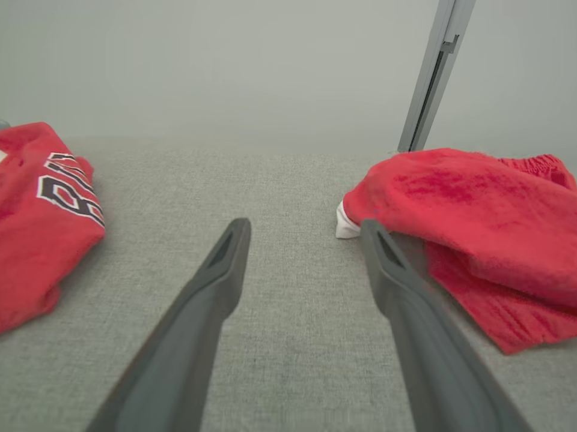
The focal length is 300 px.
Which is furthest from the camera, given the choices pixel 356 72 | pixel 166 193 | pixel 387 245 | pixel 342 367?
pixel 356 72

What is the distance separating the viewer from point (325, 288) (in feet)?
0.649

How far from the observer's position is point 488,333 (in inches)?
6.51

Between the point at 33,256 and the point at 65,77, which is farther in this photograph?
the point at 65,77

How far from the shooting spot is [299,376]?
156 millimetres

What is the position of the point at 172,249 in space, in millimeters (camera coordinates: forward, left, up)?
(224, 85, -25)

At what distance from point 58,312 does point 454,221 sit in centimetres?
24.6

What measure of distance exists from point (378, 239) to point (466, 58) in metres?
0.674

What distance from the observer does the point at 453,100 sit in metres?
0.615

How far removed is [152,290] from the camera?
0.195 m

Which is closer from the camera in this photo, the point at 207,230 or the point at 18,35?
the point at 207,230

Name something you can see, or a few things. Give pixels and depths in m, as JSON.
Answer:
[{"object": "garment", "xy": [503, 221], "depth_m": 0.169}]

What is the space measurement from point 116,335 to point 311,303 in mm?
113

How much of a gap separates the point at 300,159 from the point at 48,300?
27.0 centimetres

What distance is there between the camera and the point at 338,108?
0.649m

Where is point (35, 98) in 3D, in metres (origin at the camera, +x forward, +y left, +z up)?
(0.694, 0.587, 0.273)

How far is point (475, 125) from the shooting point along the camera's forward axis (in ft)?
2.103

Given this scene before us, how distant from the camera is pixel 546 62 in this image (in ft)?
1.782
